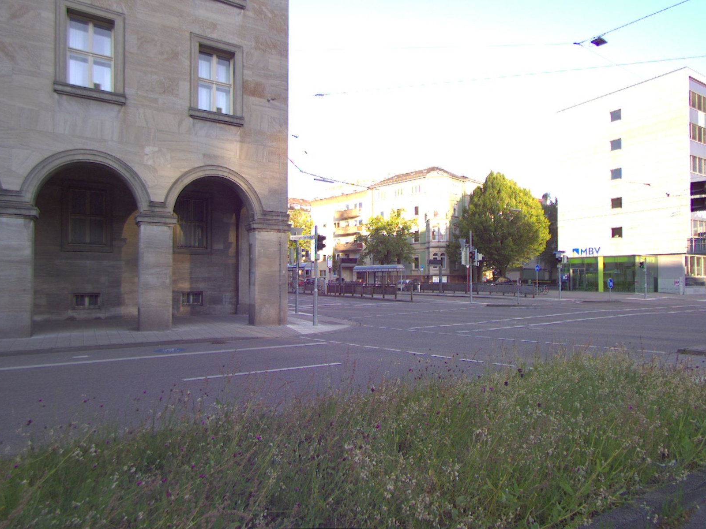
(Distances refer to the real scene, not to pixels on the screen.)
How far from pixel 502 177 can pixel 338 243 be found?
28.7m

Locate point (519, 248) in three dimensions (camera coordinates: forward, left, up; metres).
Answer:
(59.11, -22.02, 1.98)

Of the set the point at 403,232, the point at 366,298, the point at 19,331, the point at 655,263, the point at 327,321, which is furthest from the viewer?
the point at 403,232

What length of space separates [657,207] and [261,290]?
5003 centimetres

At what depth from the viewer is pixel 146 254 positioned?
12.7 meters

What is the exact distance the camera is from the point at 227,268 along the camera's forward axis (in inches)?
691

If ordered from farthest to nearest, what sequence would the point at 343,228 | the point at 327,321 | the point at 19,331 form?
the point at 343,228
the point at 327,321
the point at 19,331

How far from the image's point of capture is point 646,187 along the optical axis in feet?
164

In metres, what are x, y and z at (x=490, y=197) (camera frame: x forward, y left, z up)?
(57.11, -17.61, 8.35)

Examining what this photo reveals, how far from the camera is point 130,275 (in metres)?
15.6

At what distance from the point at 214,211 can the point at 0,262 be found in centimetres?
767

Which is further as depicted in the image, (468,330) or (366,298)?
(366,298)

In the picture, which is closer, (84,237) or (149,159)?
(149,159)

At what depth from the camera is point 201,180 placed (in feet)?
55.8

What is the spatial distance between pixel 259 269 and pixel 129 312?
207 inches

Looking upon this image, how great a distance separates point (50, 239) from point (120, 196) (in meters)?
2.64

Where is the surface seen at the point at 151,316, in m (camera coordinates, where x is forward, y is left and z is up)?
(12.80, 6.10, -1.50)

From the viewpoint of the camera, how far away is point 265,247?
14851mm

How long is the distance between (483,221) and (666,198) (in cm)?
1853

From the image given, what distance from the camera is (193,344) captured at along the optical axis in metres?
10.8

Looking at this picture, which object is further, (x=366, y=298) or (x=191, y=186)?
(x=366, y=298)

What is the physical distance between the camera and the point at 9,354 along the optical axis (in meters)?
9.17

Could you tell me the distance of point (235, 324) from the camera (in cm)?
1392
